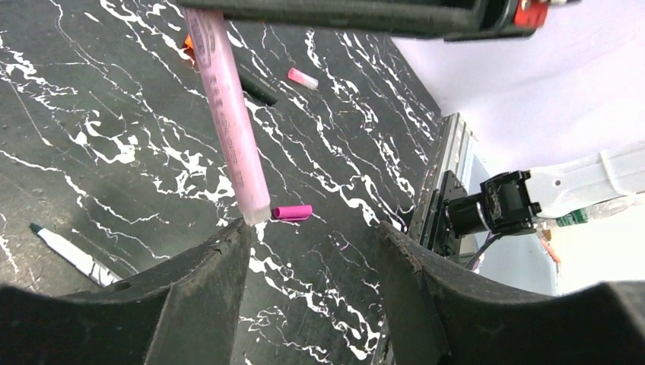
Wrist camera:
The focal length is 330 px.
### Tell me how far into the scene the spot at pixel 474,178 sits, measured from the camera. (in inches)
About 27.2 inches

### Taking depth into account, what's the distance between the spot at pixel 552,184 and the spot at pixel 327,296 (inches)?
About 12.8 inches

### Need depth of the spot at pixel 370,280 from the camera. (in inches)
About 15.3 inches

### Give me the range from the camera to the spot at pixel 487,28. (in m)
About 0.082 meters

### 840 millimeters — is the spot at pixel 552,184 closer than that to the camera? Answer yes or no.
Yes

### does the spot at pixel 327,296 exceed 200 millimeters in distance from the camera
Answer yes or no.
Yes

